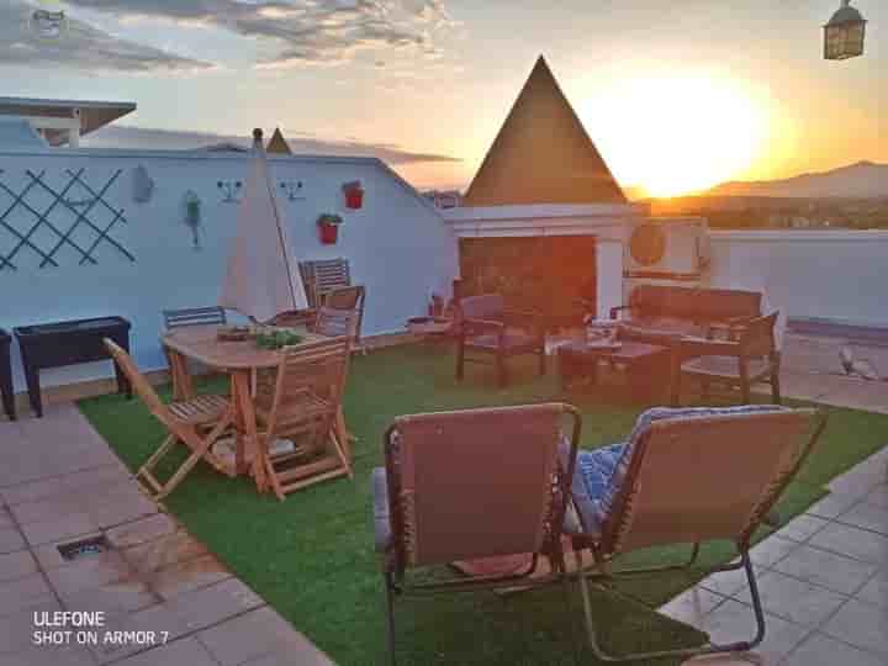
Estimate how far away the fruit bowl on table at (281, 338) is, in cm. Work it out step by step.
Edges: (254, 337), (303, 337)
Real size ≈ 32.4 cm
Apparent size = 303 − 254 = 49 px
Focal length ≈ 660 px
Distance = focal length × real size / apparent size = 660 × 32.4 / 49 = 436.4 cm
